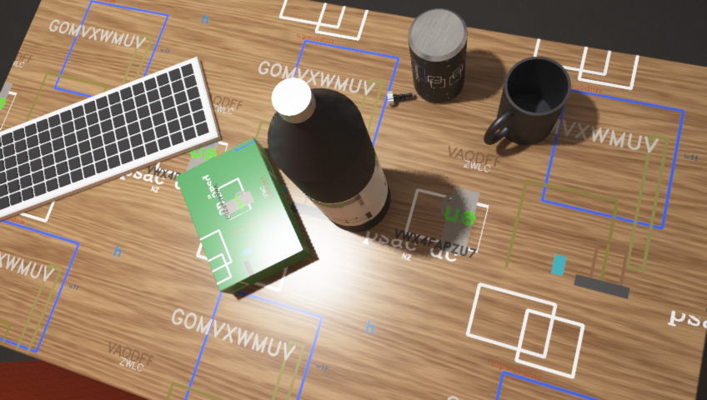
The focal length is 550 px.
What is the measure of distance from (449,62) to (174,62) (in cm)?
41.6

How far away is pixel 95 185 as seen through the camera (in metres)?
0.770

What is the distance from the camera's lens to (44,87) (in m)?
0.829

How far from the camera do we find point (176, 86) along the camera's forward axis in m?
0.772

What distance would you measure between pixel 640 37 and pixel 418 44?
113.0 centimetres

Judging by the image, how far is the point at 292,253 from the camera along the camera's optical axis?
0.658 meters

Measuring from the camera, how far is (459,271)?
2.177ft

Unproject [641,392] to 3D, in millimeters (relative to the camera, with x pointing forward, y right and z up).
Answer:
(601, 315, -210)

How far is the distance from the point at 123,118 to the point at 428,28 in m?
0.444

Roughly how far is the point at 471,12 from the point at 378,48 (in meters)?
0.924

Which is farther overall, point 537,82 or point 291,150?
point 537,82

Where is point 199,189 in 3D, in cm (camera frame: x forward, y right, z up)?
(69.8, -19.5, 1.3)

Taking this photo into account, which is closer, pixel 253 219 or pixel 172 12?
pixel 253 219

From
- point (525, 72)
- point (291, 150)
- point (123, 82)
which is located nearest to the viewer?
point (291, 150)

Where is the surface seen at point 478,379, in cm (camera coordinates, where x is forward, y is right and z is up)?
(63.0, 14.4, -20.6)

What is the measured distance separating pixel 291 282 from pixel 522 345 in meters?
0.287

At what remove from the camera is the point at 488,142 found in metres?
0.644

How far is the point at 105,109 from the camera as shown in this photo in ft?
2.564

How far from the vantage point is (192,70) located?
774 mm

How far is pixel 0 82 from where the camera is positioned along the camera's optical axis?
1.774 meters

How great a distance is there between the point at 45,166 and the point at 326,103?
531 mm

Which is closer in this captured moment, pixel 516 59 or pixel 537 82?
pixel 537 82

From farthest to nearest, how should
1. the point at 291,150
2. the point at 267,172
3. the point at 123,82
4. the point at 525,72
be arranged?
the point at 123,82 → the point at 267,172 → the point at 525,72 → the point at 291,150
